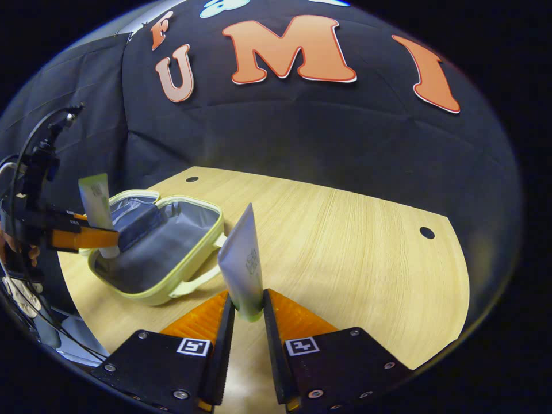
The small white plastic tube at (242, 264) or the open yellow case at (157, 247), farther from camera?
The open yellow case
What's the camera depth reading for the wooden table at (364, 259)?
32.9 cm
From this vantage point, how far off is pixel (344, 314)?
23.0 cm
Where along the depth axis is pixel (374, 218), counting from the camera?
44.0 cm
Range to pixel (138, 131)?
72.5 cm
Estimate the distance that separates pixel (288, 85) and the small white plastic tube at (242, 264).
51.6 cm
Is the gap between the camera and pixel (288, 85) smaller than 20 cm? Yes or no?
No
